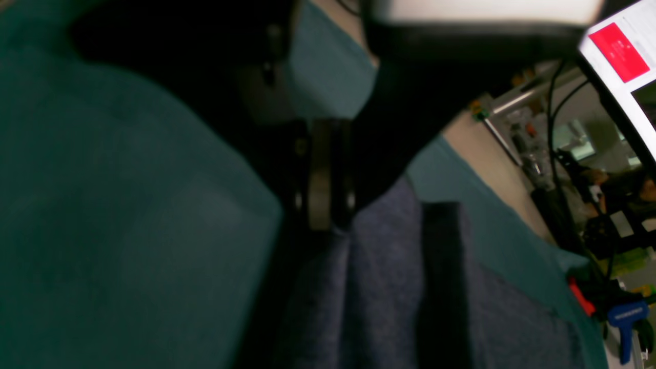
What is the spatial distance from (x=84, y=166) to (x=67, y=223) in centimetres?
1.6

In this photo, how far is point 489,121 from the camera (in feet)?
2.32

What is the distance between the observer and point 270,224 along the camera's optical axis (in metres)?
0.10

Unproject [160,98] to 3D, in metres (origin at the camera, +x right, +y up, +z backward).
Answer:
(-0.061, 0.031, -0.099)

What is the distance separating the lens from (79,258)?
0.07 metres

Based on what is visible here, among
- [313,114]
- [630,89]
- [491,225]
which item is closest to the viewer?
[313,114]

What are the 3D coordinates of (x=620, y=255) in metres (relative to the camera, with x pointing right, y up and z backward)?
(0.910, -0.223, -0.827)

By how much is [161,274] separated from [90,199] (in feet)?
0.09

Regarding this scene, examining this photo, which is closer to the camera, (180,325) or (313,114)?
(180,325)

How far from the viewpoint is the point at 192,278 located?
80 mm

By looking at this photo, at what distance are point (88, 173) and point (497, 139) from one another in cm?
81.2

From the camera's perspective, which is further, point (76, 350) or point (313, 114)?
point (313, 114)

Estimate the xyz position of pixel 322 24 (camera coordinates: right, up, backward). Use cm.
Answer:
(-0.5, 13.3, -22.5)

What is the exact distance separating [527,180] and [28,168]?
87.6cm

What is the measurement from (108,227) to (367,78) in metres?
0.23

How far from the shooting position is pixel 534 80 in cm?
69.6

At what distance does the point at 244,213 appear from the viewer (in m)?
0.10

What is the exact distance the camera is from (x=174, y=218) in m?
0.08

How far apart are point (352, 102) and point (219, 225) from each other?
0.491ft

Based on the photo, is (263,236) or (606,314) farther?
(606,314)

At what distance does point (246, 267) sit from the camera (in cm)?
9.1

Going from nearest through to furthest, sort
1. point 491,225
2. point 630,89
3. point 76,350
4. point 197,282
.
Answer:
point 76,350 < point 197,282 < point 491,225 < point 630,89

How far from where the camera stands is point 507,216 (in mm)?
386
